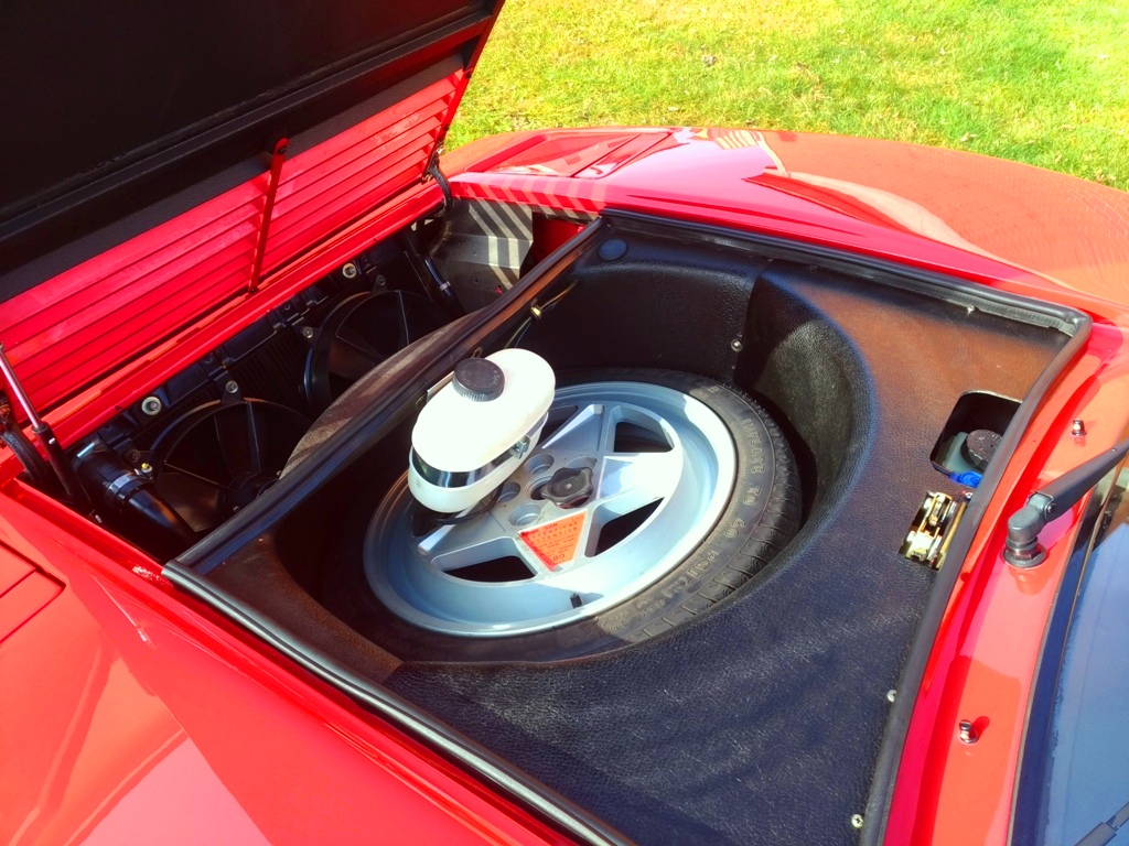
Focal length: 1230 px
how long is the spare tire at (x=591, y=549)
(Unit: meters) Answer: about 0.642 m
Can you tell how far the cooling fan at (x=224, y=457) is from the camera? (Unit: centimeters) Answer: about 180.8 cm
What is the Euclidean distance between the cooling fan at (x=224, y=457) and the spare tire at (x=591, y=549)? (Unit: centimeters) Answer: about 56.8 cm
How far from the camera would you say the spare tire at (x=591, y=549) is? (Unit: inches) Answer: about 65.4 in
